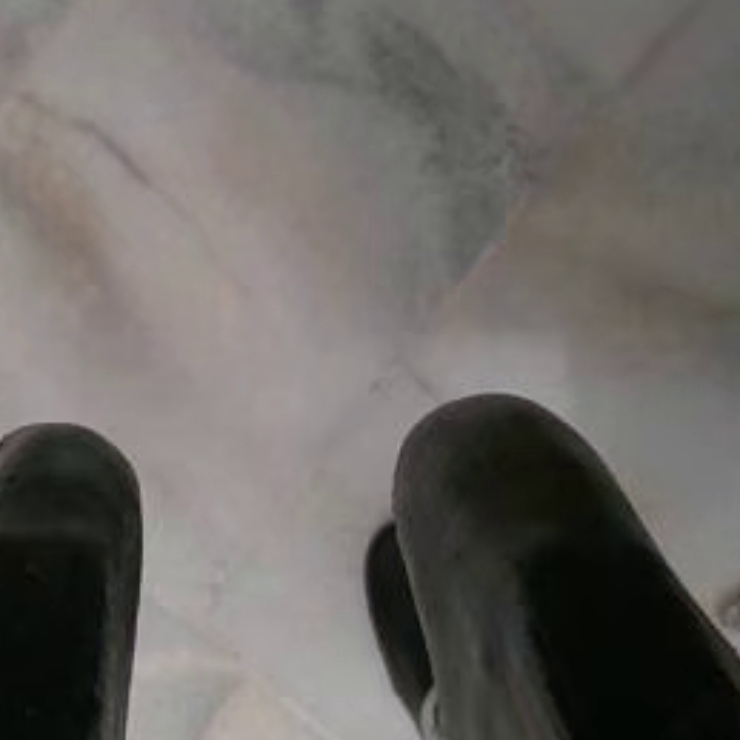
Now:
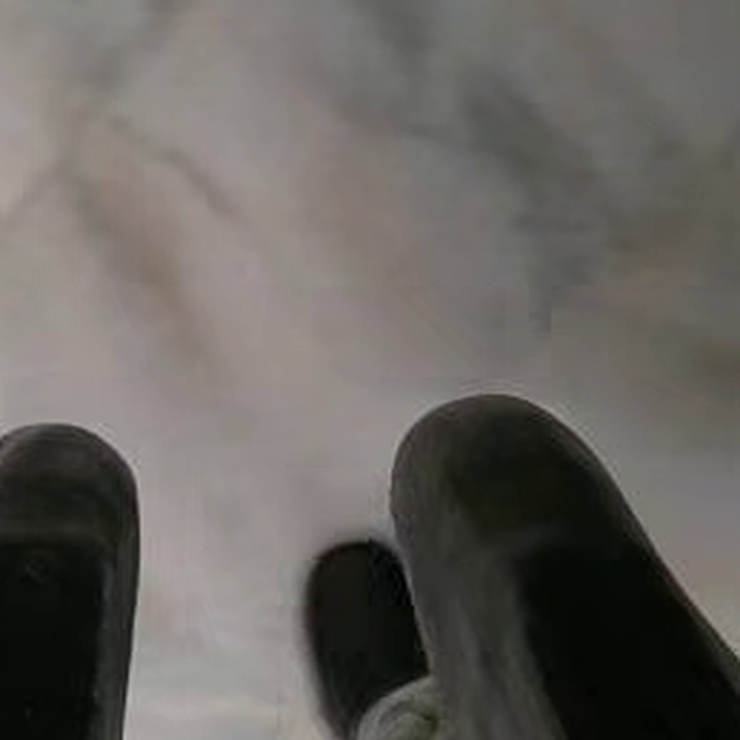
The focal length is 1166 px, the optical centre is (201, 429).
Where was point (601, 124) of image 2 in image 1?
[505, 57]
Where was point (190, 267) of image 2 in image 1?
[108, 235]
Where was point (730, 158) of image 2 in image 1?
[636, 81]
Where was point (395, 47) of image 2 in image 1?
out of view
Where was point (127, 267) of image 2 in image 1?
[47, 240]
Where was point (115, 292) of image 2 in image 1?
[38, 267]
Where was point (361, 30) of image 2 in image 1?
out of view
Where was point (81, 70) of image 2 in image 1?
out of view
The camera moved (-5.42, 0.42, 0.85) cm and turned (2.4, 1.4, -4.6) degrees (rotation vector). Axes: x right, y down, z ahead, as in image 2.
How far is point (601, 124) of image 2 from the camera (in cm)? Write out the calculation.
In image 1: (505, 57)
Lens distortion: small
Without the rotation = (505, 57) rotated by (-2.4, -1.4, 4.6) degrees = (498, 136)
Disparity in x = 498 - 601 = -103 px
Pixels from centre = 498 - 201 = 297 px
Depth = (focal length * move right - pixels from centre * move ahead) / disparity = (1166 * (-5.42) - 297 * 0.85) / (-103) = (-6319.72 - 252.45) / (-103) = -6572.17 / (-103) = 63.8 cm
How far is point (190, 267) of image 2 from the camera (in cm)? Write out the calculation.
In image 1: (108, 235)
Lens distortion: small
Without the rotation = (108, 235) rotated by (-2.4, -1.4, 4.6) degrees = (94, 277)
Disparity in x = 94 - 190 = -96 px
Pixels from centre = 94 - 201 = -107 px
Depth = (focal length * move right - pixels from centre * move ahead) / disparity = (1166 * (-5.42) - (-107) * 0.85) / (-96) = (-6319.72 - (-90.95)) / (-96) = -6228.77 / (-96) = 64.9 cm
